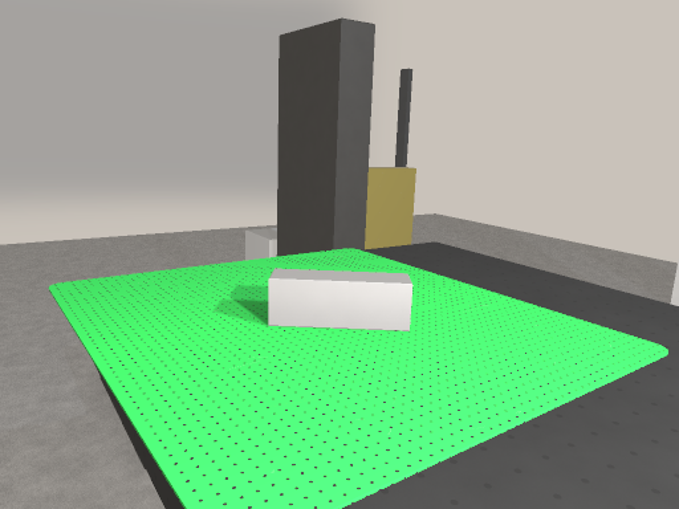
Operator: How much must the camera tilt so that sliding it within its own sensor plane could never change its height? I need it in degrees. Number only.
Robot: 77
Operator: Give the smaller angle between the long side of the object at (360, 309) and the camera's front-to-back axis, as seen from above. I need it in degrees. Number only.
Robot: 90
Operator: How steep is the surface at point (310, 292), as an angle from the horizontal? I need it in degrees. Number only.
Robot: 90
